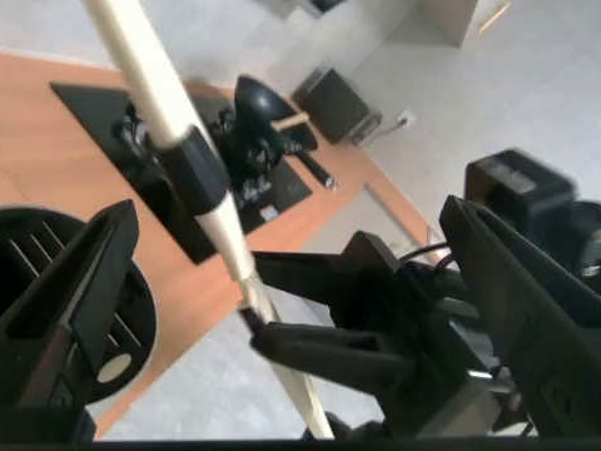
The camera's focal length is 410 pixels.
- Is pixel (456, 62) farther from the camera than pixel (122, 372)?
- Yes.
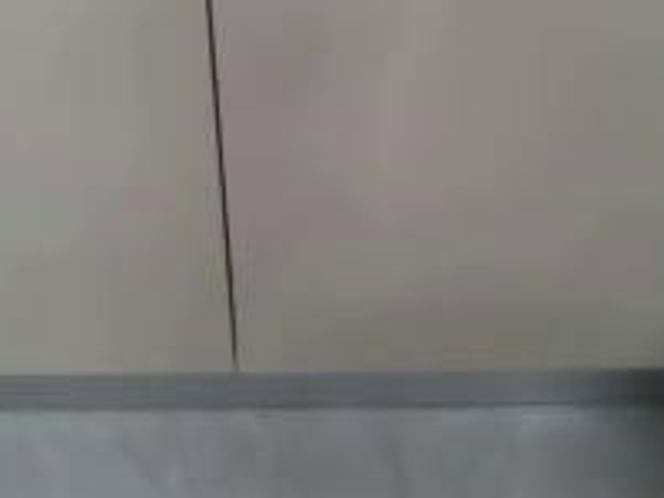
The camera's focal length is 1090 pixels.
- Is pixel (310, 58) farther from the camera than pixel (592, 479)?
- No.
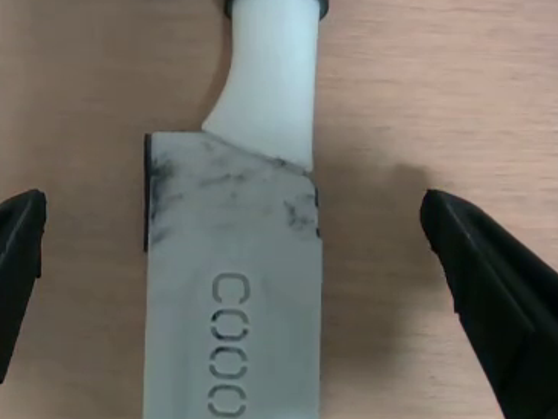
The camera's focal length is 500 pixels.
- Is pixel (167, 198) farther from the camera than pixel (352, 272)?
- No.
